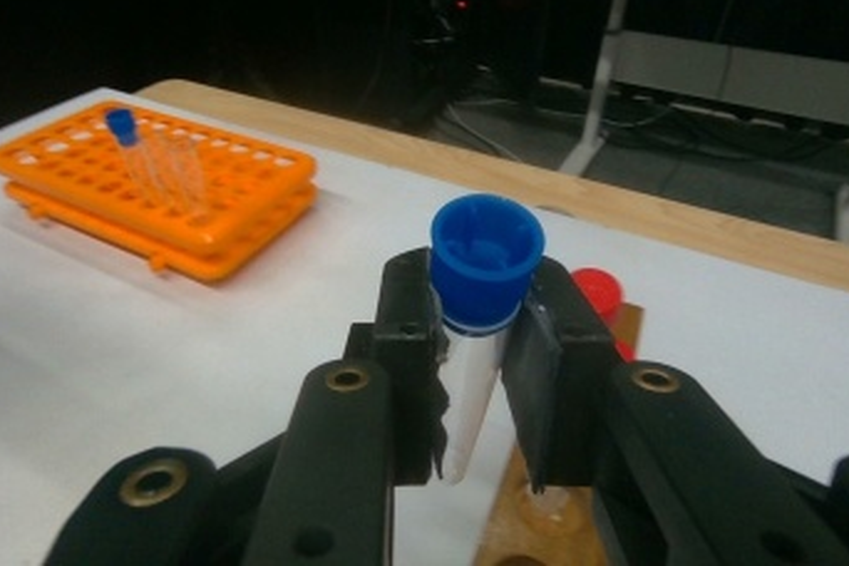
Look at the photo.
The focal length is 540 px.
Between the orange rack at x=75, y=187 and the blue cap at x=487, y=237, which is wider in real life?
The orange rack

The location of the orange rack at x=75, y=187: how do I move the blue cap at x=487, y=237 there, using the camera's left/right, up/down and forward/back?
Left by 0.257 m, up by 0.054 m and forward by 0.317 m

